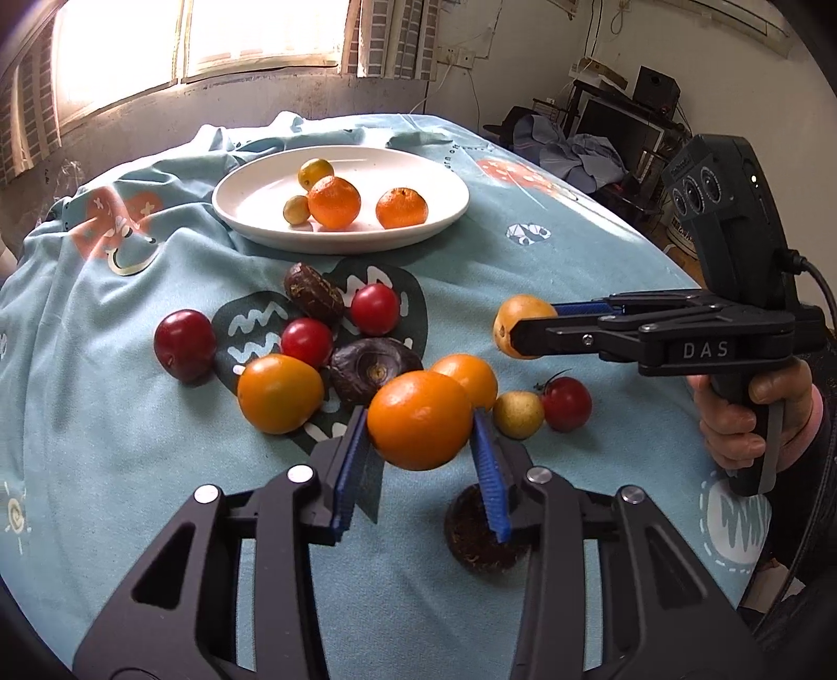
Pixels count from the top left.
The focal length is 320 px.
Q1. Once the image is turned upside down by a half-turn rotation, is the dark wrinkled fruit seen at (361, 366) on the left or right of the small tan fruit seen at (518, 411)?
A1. right

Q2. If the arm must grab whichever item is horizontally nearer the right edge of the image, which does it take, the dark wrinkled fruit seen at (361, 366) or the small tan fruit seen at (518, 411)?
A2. the small tan fruit

